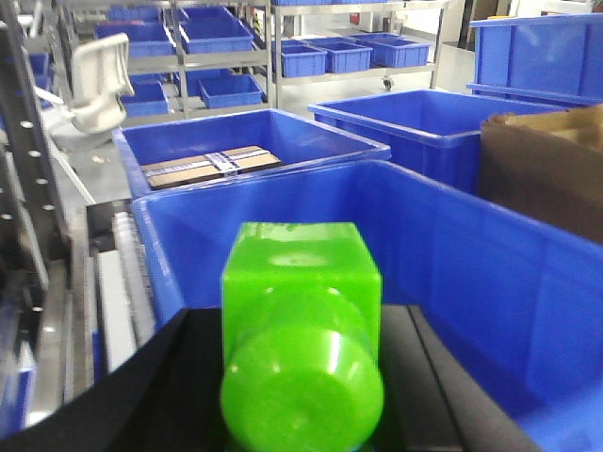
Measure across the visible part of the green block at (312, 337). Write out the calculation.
Real span: about 3.0 cm
Edge pixels: (222, 337), (379, 337)
Apparent span = 379 - 222 = 157 px
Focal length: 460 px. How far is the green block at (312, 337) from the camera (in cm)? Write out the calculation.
Depth = focal length * real span / apparent span = 460 * 3.0 / 157 = 8.8 cm
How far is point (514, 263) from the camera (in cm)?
43.0
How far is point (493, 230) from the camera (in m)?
0.449
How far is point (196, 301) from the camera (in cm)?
57.6
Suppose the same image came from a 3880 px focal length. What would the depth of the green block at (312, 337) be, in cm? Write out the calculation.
Depth = focal length * real span / apparent span = 3880 * 3.0 / 157 = 74.1 cm
